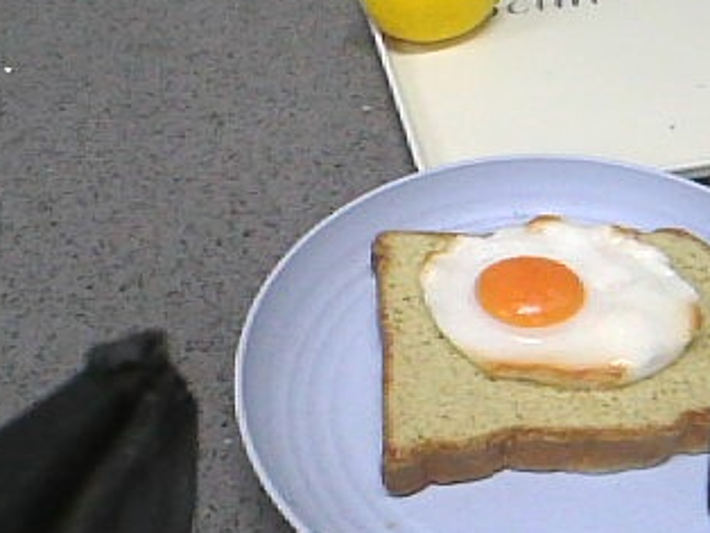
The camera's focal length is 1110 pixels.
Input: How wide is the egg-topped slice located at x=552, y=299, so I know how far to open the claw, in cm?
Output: 10 cm
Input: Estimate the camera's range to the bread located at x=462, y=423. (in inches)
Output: 15 in
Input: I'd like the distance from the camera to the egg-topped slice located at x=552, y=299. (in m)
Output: 0.40 m
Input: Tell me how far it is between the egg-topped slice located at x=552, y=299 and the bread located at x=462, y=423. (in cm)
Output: 6 cm
